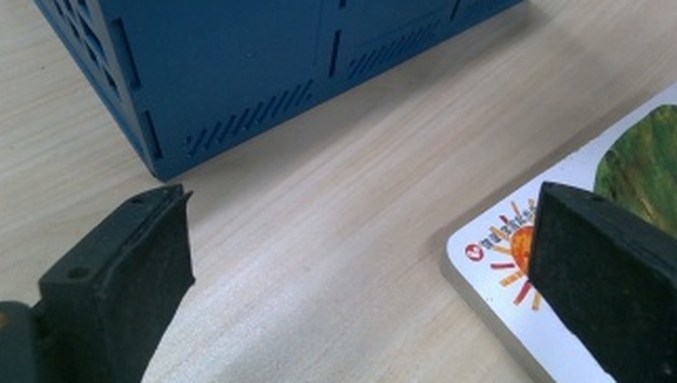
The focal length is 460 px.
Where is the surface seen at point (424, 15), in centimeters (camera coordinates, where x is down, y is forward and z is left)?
(-8.5, 21.8, -4.1)

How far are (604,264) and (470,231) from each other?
9.7cm

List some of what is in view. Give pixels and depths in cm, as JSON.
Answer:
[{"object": "picture book", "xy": [661, 168], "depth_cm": 20.1}, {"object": "table", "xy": [313, 275], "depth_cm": 16.8}]

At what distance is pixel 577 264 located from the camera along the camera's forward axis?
0.087 metres

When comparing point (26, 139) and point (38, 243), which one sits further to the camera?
point (26, 139)

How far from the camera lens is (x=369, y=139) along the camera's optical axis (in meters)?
0.207

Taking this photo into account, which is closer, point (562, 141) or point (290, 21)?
point (290, 21)

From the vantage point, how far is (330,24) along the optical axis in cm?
17.6

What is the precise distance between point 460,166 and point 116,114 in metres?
0.150

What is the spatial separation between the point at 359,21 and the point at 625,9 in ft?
0.703

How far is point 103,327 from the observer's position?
0.063 metres

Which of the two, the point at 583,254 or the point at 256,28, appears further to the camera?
the point at 256,28

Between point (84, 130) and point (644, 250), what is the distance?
196mm

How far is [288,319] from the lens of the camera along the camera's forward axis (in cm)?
15.8

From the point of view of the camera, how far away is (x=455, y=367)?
0.158 metres

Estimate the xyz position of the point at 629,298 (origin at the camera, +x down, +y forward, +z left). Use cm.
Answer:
(1.7, 7.5, -4.6)

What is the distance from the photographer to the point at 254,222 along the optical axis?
17.6cm

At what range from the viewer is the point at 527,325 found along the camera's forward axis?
0.160 metres
